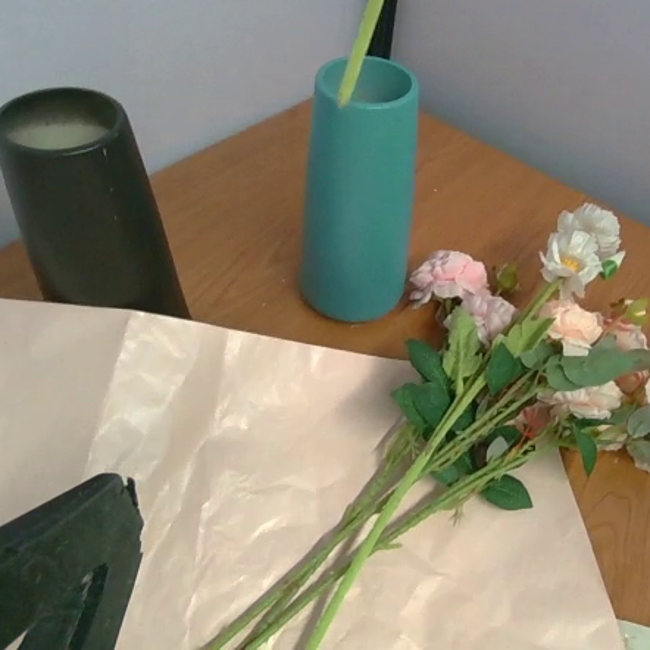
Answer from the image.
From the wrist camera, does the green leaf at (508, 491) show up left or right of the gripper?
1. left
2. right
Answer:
2.
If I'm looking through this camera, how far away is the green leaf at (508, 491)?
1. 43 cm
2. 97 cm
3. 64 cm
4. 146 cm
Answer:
1.
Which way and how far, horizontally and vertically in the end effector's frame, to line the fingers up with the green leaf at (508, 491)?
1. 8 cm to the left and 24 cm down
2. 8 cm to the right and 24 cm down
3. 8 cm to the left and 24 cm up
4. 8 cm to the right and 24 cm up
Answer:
2.
